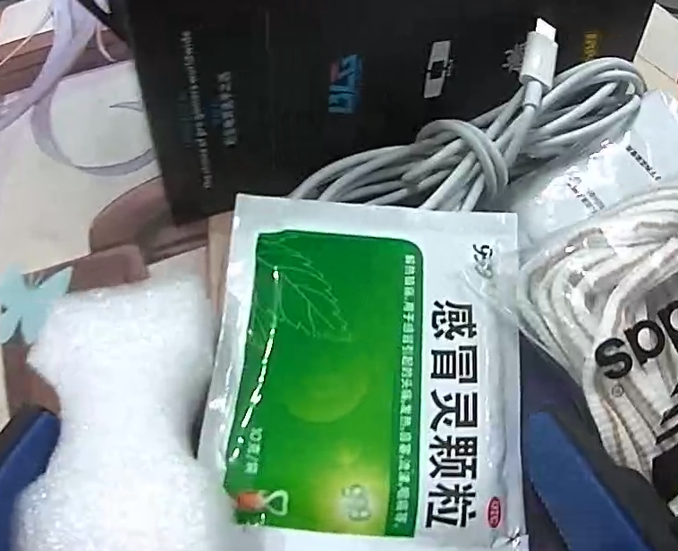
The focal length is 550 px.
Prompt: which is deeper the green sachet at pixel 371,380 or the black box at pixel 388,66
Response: The black box.

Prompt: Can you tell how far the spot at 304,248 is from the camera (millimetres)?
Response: 131 mm.

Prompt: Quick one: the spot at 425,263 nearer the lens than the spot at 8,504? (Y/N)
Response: N.

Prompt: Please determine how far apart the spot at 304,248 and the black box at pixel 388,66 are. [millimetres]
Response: 55 mm.

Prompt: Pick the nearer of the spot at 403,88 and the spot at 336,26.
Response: The spot at 336,26.

